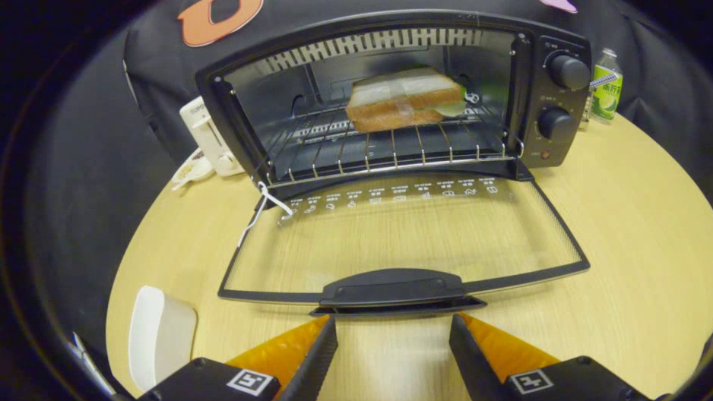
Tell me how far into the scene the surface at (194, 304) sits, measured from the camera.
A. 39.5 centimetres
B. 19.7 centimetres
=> B. 19.7 centimetres
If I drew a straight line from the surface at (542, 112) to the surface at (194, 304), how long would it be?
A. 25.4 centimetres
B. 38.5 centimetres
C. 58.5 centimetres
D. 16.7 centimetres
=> B. 38.5 centimetres
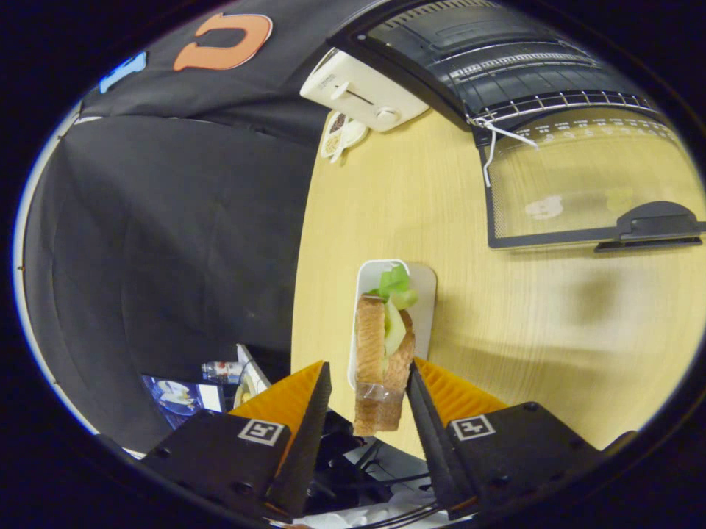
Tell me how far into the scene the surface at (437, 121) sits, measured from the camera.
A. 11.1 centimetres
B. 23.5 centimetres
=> B. 23.5 centimetres
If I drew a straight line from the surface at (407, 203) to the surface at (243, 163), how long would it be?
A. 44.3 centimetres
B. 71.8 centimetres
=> B. 71.8 centimetres
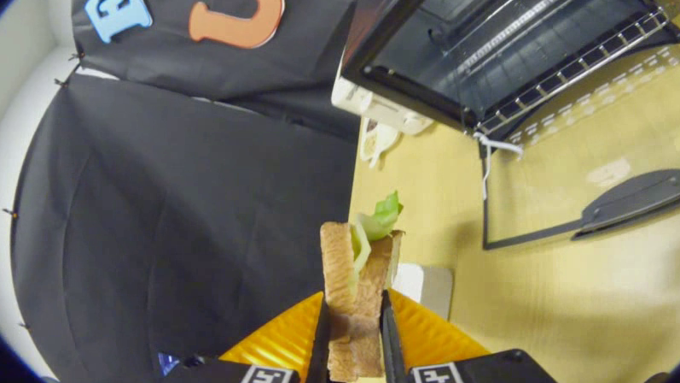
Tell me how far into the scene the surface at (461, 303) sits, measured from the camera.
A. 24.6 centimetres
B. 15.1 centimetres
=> A. 24.6 centimetres
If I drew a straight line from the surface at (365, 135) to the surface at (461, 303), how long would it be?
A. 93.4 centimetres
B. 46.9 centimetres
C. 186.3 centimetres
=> B. 46.9 centimetres
